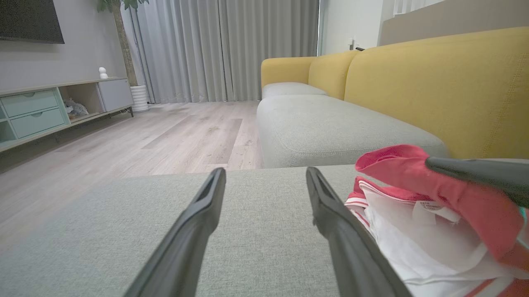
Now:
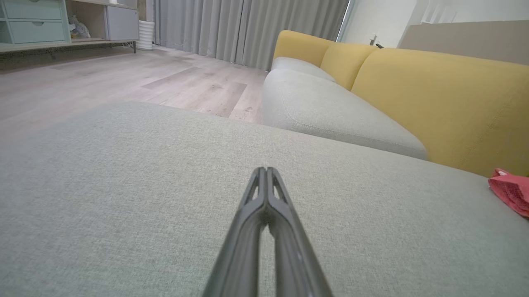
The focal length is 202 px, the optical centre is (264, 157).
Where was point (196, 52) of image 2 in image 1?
[190, 100]
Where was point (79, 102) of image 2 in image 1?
[83, 179]
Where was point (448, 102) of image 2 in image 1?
[450, 87]
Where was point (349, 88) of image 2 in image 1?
[342, 97]
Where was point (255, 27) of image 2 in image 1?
[238, 64]
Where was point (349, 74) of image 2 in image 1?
[338, 83]
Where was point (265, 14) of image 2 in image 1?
[244, 50]
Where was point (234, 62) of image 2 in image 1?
[227, 100]
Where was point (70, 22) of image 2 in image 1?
[67, 105]
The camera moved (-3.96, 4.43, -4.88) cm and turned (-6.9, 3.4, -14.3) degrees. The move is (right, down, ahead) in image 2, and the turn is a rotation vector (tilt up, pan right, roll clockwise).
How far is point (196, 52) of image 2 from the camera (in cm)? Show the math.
Match in image 1: (190, 100)
Lens distortion: small
With the camera's turn undone = (190, 100) rotated by (6.9, -3.4, 14.3) degrees = (193, 52)
Parallax in x = 193 − 196 = -3 px, too small to triangulate
Depth ≈ 335.0 cm
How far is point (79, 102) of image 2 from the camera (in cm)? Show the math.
Match in image 1: (83, 179)
Lens distortion: too large to triangulate
Depth ≈ 109.6 cm
